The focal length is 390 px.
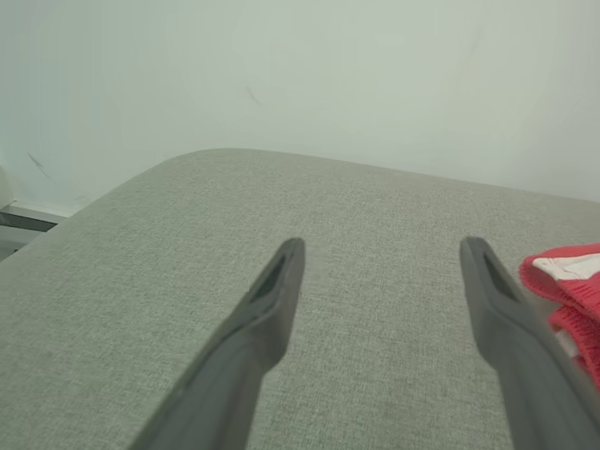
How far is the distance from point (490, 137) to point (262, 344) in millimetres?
542

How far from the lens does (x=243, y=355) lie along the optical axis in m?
0.076

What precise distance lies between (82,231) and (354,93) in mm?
385

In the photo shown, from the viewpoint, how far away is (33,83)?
72.3cm

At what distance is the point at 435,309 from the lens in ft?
0.760

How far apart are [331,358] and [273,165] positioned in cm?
27.3

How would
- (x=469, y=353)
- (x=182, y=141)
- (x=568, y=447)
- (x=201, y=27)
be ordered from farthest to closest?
(x=182, y=141) > (x=201, y=27) > (x=469, y=353) > (x=568, y=447)

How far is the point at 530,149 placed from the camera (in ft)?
1.668

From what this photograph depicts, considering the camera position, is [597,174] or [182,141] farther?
[182,141]

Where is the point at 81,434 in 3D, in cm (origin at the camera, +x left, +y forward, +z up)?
(10.0, 19.3, -9.7)

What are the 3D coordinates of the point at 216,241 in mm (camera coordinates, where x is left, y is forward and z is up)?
(61, 309, -13)

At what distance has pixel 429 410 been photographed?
18.0 centimetres

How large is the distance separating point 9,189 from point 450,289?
0.918 m

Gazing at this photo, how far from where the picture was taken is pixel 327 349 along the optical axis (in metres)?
0.216

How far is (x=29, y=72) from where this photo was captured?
71.6 cm

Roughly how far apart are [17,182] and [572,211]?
3.158ft

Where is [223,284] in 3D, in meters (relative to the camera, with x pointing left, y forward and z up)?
(0.049, 0.267, -0.039)

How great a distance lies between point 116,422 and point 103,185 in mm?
671

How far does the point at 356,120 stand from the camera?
57.7 centimetres

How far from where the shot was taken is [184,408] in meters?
0.064

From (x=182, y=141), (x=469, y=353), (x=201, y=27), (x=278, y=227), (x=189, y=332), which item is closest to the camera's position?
(x=469, y=353)

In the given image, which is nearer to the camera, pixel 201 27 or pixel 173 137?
pixel 201 27

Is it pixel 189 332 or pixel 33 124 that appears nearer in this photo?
pixel 189 332
